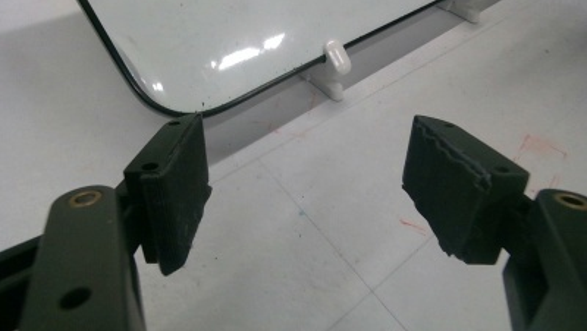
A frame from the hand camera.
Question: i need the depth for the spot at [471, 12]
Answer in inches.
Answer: 11.0 in

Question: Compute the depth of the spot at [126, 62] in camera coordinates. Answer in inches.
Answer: 5.7 in

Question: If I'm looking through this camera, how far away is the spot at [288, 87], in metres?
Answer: 0.222 m

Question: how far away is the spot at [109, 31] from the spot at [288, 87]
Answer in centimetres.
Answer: 11.3 cm

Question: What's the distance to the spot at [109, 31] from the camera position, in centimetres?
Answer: 14.2 cm

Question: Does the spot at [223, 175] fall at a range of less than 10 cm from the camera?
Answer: no

